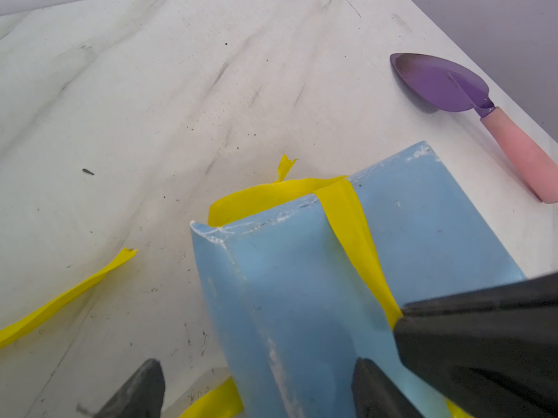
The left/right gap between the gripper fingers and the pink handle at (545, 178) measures 26.7 cm to the right.
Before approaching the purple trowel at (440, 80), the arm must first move 17.8 cm to the right and 7.8 cm up.
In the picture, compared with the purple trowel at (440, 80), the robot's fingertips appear lower.
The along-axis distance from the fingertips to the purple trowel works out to 24.4 cm.
